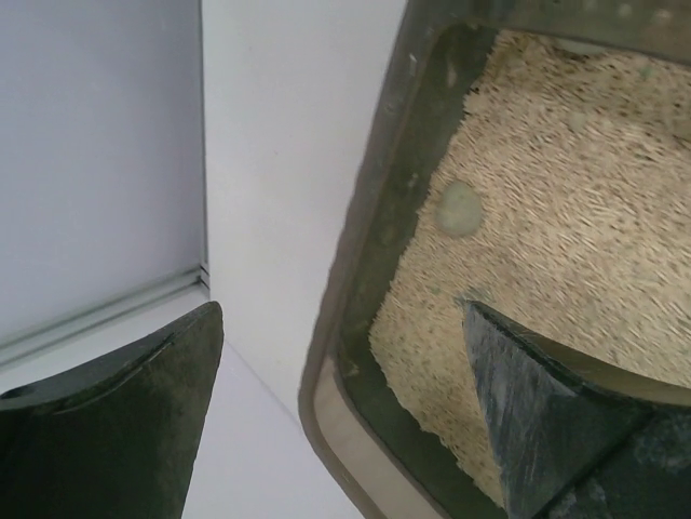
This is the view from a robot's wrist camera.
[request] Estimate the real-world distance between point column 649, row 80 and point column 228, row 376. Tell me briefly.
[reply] Straight line: 0.567 metres.
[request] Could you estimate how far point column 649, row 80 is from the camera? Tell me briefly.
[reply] 0.161 metres.
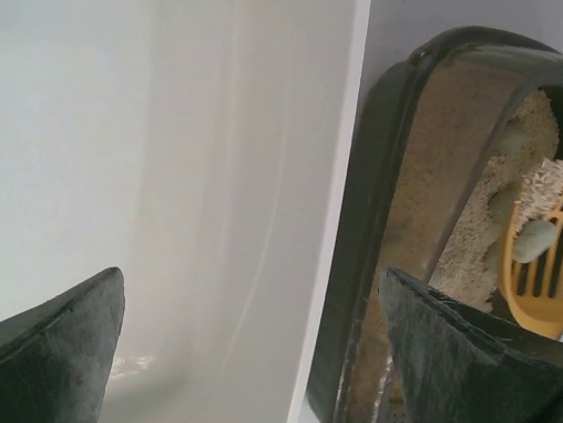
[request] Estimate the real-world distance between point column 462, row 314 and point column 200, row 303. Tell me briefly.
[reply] Straight line: 0.221 metres.
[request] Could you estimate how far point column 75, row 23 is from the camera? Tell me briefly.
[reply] 0.220 metres.
